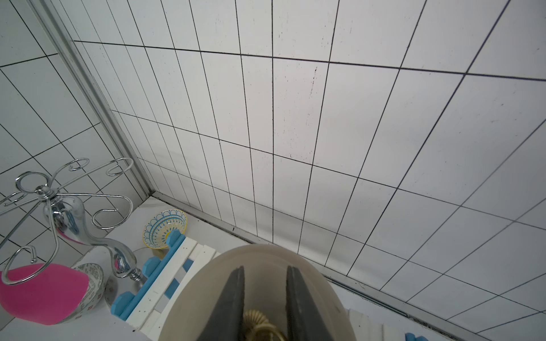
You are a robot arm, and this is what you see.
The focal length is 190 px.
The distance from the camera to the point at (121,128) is 0.572 m.
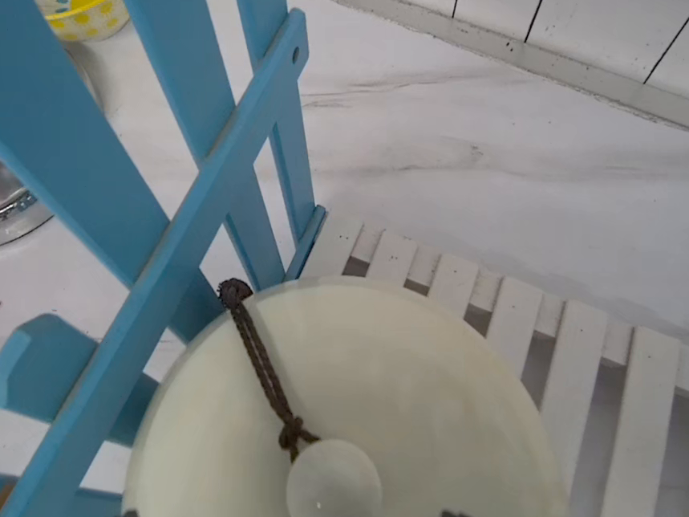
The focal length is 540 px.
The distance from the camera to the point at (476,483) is 0.130 m.
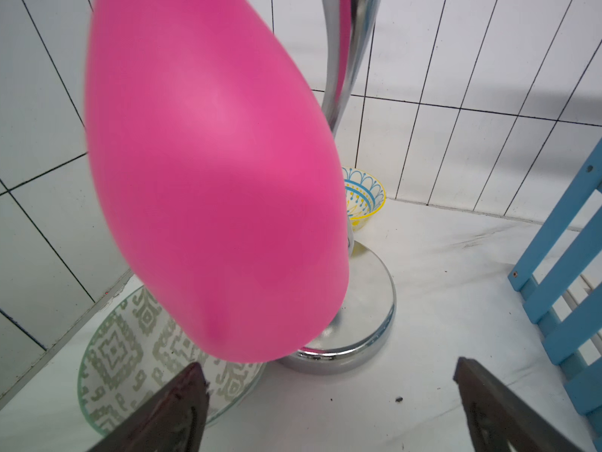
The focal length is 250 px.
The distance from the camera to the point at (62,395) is 0.201 m.
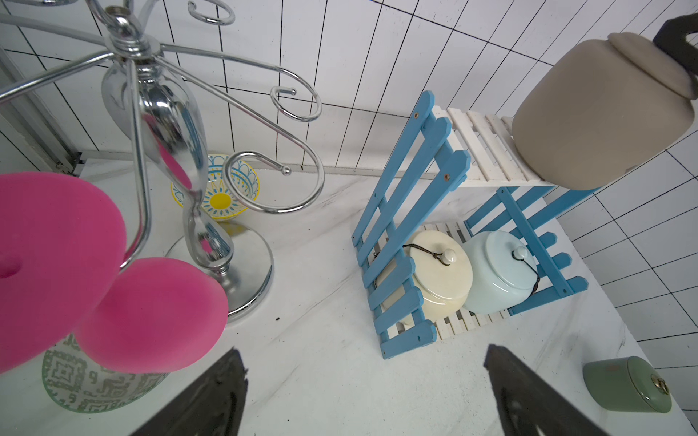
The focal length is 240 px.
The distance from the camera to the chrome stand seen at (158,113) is 0.152 m.
